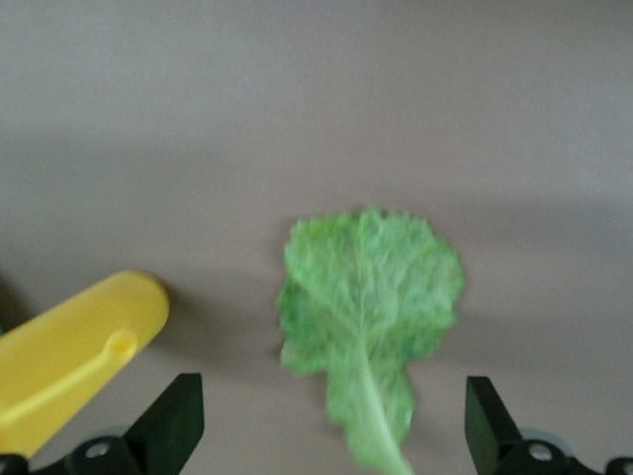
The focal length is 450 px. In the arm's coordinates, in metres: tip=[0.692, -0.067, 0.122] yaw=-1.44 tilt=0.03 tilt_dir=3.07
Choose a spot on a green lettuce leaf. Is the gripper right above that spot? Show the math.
Green lettuce leaf: pixel (373, 285)
Going straight down, the gripper lands at: (349, 295)
Error right in the image: about 0.015 m
Error up in the image: about 0.005 m
Image right, in the arm's axes = (cos(yaw), sin(yaw)) = (cos(-1.44), sin(-1.44)) = (0.130, -0.991)
Image up, in the arm's axes = (-sin(yaw), cos(yaw)) = (0.991, 0.130)
Move = error right * image right + error up * image up = 0.015 * (0.130, -0.991) + 0.005 * (0.991, 0.130) = (0.007, -0.014) m
Target = tip + move = (0.692, -0.067) + (0.007, -0.014) = (0.699, -0.081) m
Length of the move = sqrt(0.007^2 + (-0.014)^2) = 0.016 m
Lined up (within 0.02 m)? 0.016 < 0.02, so yes
